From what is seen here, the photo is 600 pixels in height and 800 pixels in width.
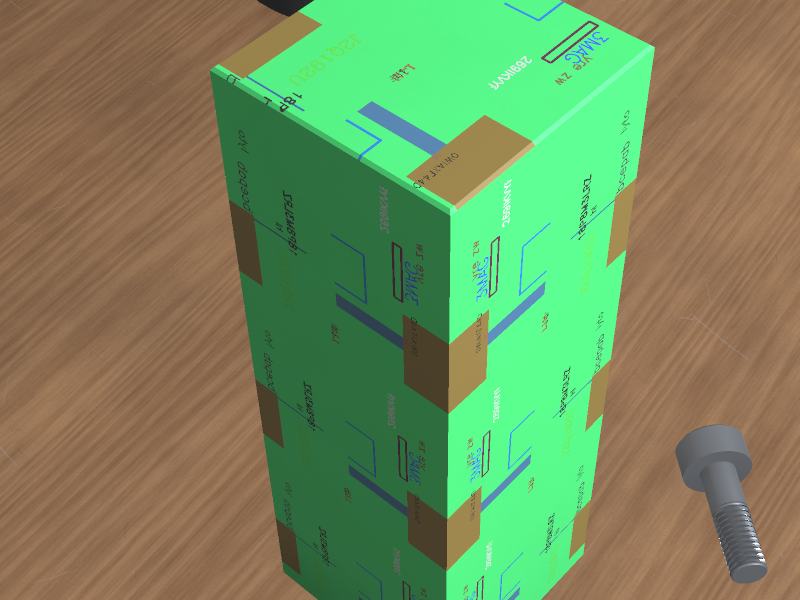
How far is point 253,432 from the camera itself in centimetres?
50.2

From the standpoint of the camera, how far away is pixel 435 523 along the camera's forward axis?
1.200 ft

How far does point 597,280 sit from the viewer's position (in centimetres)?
35.7

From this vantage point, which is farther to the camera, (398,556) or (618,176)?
(398,556)

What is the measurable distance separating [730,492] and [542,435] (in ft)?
0.352

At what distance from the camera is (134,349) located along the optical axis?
0.528 m

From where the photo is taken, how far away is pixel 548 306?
0.341 meters

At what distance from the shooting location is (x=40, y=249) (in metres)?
0.562

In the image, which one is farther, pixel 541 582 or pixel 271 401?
pixel 541 582

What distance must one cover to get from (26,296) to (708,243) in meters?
0.260

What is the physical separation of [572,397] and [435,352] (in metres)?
0.080

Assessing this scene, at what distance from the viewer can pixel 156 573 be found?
46.5 cm

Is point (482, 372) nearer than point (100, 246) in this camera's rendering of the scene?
Yes

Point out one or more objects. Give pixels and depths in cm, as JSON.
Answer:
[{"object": "box", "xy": [432, 282], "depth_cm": 30.0}]

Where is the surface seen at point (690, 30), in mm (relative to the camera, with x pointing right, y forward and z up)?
(129, 646, 120)

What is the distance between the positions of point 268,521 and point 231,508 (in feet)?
0.045

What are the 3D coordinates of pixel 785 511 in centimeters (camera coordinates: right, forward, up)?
(12.6, 47.7, -6.9)

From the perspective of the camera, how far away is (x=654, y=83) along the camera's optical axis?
622 millimetres
